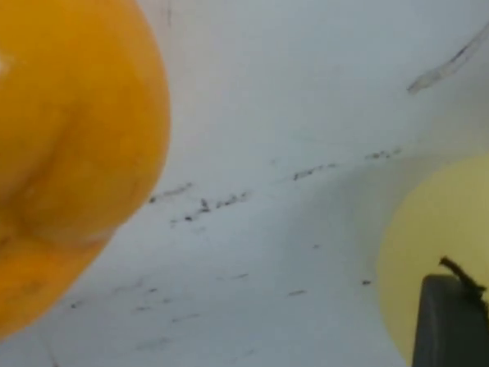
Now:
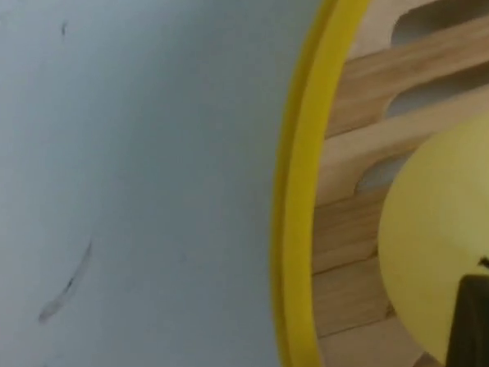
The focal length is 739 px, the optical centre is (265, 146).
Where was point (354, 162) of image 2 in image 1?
out of view
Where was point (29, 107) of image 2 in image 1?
out of view
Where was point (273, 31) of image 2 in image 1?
out of view
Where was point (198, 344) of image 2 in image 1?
out of view
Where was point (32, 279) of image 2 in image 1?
[414, 37]
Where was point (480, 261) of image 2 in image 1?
moved
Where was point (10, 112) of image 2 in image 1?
out of view
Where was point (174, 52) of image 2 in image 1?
out of view
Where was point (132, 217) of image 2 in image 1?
out of view
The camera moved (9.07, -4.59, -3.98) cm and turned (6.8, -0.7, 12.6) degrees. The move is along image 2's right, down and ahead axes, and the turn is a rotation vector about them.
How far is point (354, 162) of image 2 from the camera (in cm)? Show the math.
Match in image 1: out of view, so can't triangulate
Estimated depth ≈ 15.0 cm
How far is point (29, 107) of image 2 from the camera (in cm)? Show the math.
Match in image 1: out of view, so can't triangulate
Estimated depth ≈ 19.1 cm
